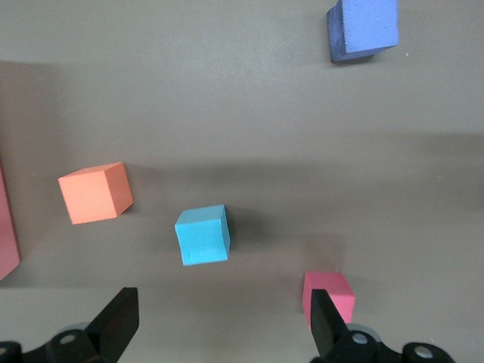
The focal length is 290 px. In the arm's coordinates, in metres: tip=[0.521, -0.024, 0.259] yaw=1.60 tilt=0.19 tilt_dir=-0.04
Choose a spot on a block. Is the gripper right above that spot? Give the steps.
Block: pixel (96, 192)
Spot straight below the gripper: (239, 176)
Error right in the image ≈ -0.176 m
Error up in the image ≈ 0.000 m
Image right, in the arm's axes = (cos(yaw), sin(yaw)) = (cos(1.60), sin(1.60)) = (-0.029, 1.000)
Image up, in the arm's axes = (-sin(yaw), cos(yaw)) = (-1.000, -0.029)
Move = error right × image right + error up × image up = -0.176 × (-0.029, 1.000) + 0.000 × (-1.000, -0.029) = (0.005, -0.176) m
Target = tip + move = (0.521, -0.024) + (0.005, -0.176) = (0.526, -0.200) m
Distance to move = √(0.005² + (-0.176)²) = 0.176 m
Lined up (within 0.02 m)? 0.176 ≥ 0.02, so no
